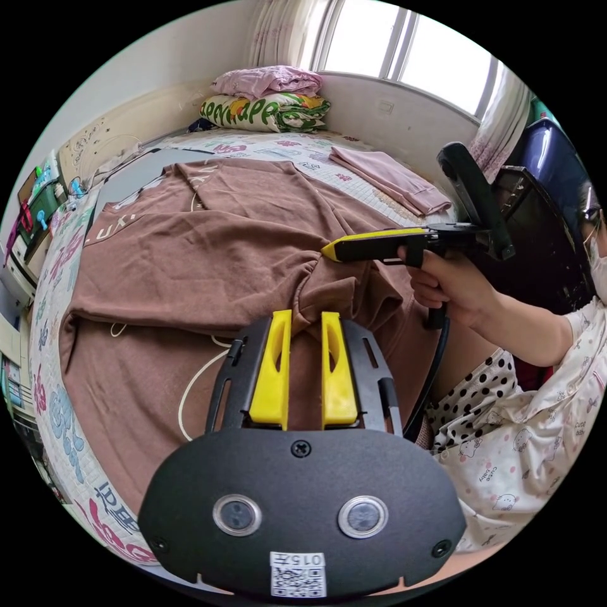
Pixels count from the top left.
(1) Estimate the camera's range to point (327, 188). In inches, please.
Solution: Roughly 20.7 in.
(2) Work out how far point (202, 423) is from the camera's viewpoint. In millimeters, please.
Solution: 192 mm, roughly.
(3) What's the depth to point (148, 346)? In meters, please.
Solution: Point (148, 346) sits about 0.224 m away.
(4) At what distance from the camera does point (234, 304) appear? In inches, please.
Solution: That's 10.3 in.
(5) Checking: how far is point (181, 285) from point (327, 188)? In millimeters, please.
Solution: Around 538 mm, point to point.
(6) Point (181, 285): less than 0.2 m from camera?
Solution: No.
